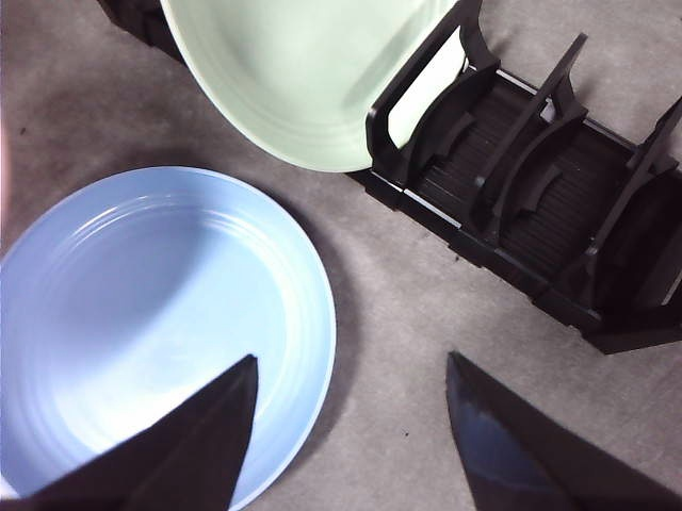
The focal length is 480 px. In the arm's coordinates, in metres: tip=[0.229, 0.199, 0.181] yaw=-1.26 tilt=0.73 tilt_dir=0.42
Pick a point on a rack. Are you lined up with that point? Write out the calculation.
Rack: pixel (533, 181)
Where the gripper would land if lowered vertically: (374, 404)
Offset right in the picture ~ 0.097 m
Offset up in the picture ~ 0.128 m
Picture right, in the arm's axes = (cos(yaw), sin(yaw)) = (cos(-1.26), sin(-1.26)) = (0.306, -0.952)
Picture up, in the arm's axes = (-sin(yaw), cos(yaw)) = (0.952, 0.306)
Move = offset right * picture right + offset up * picture up = 0.097 * (0.306, -0.952) + 0.128 * (0.952, 0.306) = (0.152, -0.053) m
New position = tip + move = (0.229, 0.199) + (0.152, -0.053) = (0.381, 0.146) m
Distance to move = sqrt(0.152**2 + (-0.053)**2) = 0.161 m
Lined up (within 0.02 m)? 0.161 >= 0.02, so no
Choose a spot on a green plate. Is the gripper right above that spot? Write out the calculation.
Green plate: pixel (310, 75)
Where the gripper would land if lowered vertically: (374, 404)
Offset right in the picture ~ -0.033 m
Offset up in the picture ~ 0.173 m
Picture right, in the arm's axes = (cos(yaw), sin(yaw)) = (cos(-1.26), sin(-1.26)) = (0.306, -0.952)
Picture up, in the arm's axes = (-sin(yaw), cos(yaw)) = (0.952, 0.306)
Move = offset right * picture right + offset up * picture up = -0.033 * (0.306, -0.952) + 0.173 * (0.952, 0.306) = (0.155, 0.084) m
New position = tip + move = (0.229, 0.199) + (0.155, 0.084) = (0.384, 0.283) m
Distance to move = sqrt(0.155**2 + 0.084**2) = 0.176 m
Lined up (within 0.02 m)? 0.176 >= 0.02, so no
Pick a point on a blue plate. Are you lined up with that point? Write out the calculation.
Blue plate: pixel (150, 320)
Where the gripper would land if lowered vertically: (374, 404)
Offset right in the picture ~ -0.129 m
Offset up in the picture ~ 0.044 m
Picture right, in the arm's axes = (cos(yaw), sin(yaw)) = (cos(-1.26), sin(-1.26)) = (0.306, -0.952)
Picture up, in the arm's axes = (-sin(yaw), cos(yaw)) = (0.952, 0.306)
Move = offset right * picture right + offset up * picture up = -0.129 * (0.306, -0.952) + 0.044 * (0.952, 0.306) = (0.002, 0.136) m
New position = tip + move = (0.229, 0.199) + (0.002, 0.136) = (0.231, 0.335) m
Distance to move = sqrt(0.002**2 + 0.136**2) = 0.136 m
Lined up (within 0.02 m)? 0.136 >= 0.02, so no
